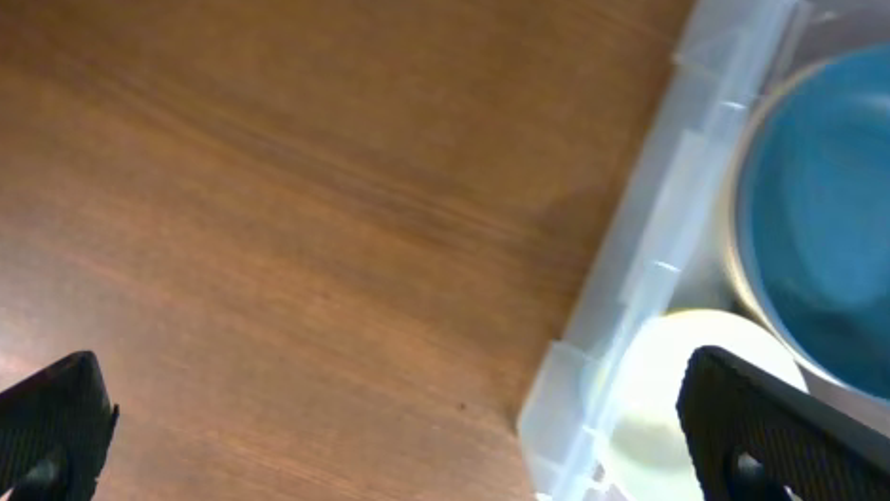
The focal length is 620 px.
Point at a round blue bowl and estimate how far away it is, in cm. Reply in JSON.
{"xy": [870, 185], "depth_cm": 39.0}
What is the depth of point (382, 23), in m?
0.414
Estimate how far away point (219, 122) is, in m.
0.405
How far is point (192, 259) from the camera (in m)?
0.399
